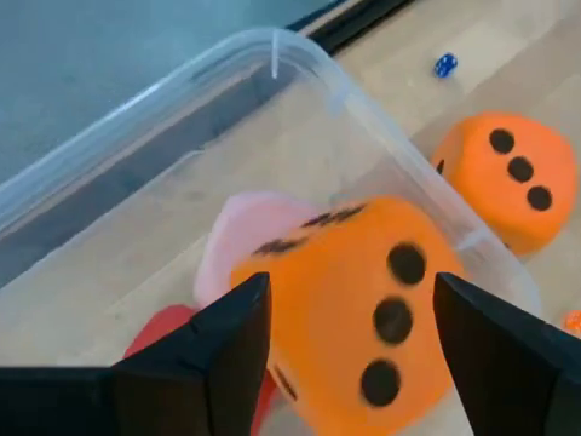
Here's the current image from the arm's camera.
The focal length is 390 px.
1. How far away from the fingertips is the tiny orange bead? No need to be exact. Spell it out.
Twenty-nine centimetres
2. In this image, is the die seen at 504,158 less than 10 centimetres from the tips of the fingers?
Nope
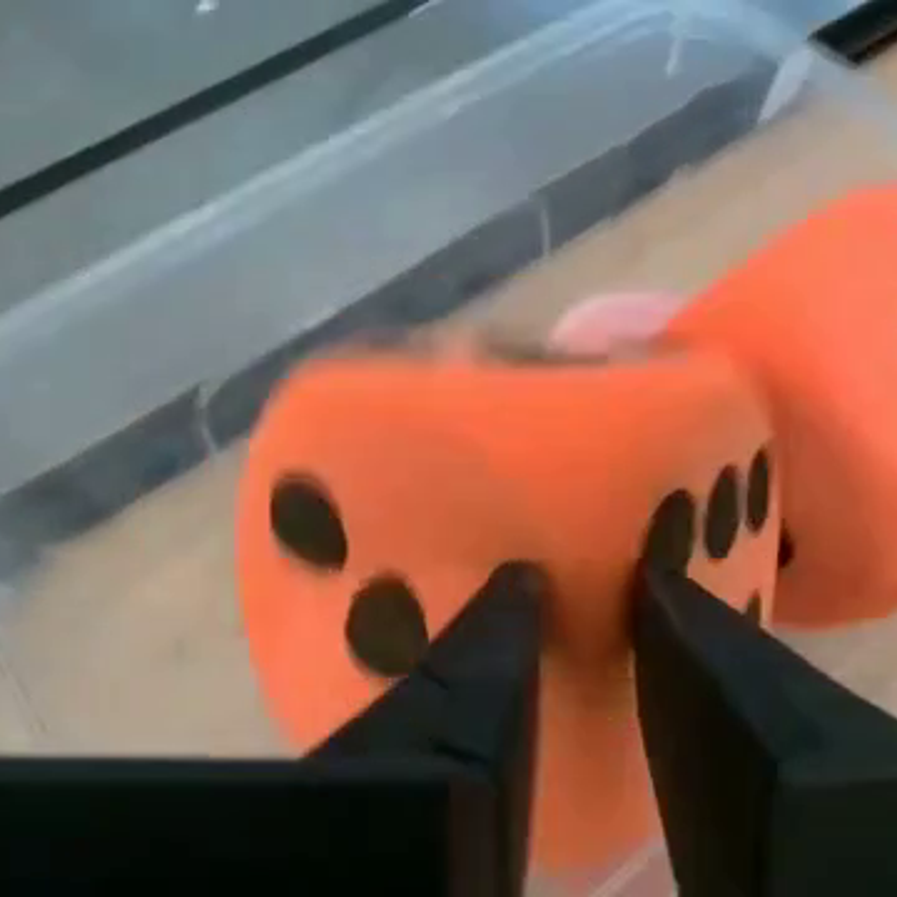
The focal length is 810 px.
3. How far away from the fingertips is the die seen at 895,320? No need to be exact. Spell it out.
Ten centimetres
